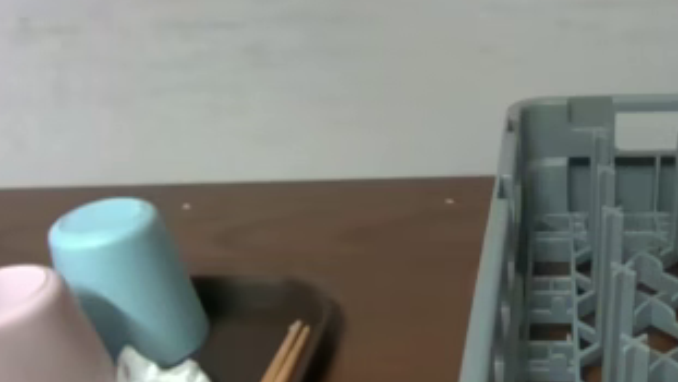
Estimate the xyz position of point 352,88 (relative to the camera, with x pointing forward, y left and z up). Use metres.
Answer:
(0.609, -0.014, 0.084)

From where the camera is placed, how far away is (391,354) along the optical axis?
1.301 ft

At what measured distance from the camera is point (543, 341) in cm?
35.6

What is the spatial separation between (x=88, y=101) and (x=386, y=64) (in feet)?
0.876

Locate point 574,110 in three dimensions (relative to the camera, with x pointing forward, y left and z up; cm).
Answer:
(45.6, -15.6, 5.4)

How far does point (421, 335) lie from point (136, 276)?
0.159 metres

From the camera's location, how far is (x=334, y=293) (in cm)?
46.8

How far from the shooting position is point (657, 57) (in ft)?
1.752

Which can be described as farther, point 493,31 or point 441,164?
point 441,164

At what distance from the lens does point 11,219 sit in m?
0.664

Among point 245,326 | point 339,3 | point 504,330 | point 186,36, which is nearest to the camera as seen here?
point 504,330

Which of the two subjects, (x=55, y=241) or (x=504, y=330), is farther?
(x=55, y=241)

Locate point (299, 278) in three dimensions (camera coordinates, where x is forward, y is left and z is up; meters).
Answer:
(0.475, 0.024, -0.058)

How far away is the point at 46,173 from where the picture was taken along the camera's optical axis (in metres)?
0.717

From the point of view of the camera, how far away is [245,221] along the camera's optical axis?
0.593 metres

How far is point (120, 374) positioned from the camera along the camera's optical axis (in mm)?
382

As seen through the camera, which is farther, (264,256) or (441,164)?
(441,164)

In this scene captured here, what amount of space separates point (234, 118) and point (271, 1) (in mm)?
108

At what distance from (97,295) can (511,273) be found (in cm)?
22.4

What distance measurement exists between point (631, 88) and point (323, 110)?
256mm

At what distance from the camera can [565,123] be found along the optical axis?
45.9 centimetres

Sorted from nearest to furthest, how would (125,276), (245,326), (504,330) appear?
(504,330)
(125,276)
(245,326)

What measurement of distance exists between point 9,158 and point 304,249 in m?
0.337
